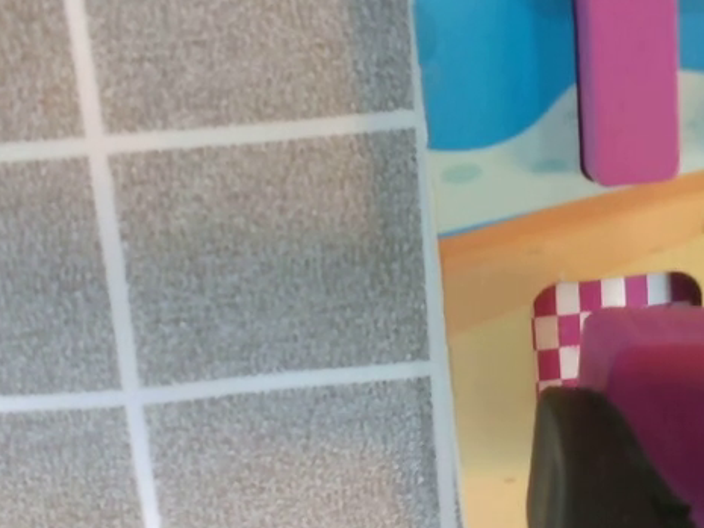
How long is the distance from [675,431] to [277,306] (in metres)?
0.061

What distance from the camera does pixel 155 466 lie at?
0.148m

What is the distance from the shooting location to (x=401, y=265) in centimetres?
14.1

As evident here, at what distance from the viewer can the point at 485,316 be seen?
0.450 feet

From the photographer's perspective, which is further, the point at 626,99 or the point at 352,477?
the point at 352,477

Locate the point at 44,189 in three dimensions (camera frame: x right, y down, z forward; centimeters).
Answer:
(-4.6, -1.1, 13.9)

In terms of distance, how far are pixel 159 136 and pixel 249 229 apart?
19mm

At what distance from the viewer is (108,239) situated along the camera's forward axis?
140 mm

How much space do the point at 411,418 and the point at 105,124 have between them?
65 millimetres

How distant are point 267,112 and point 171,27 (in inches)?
0.71

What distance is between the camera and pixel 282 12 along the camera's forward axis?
133 millimetres

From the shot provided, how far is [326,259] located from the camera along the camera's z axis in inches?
5.54

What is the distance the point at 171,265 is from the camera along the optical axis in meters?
0.141

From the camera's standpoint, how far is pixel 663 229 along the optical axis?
13.4 centimetres

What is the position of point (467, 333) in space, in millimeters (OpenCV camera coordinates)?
(17, 10, 138)

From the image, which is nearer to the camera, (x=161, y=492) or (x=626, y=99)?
(x=626, y=99)

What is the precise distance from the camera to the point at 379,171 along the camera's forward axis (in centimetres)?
13.8

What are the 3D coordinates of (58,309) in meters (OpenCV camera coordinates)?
(-0.045, 0.007, 0.142)

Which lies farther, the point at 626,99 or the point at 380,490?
the point at 380,490
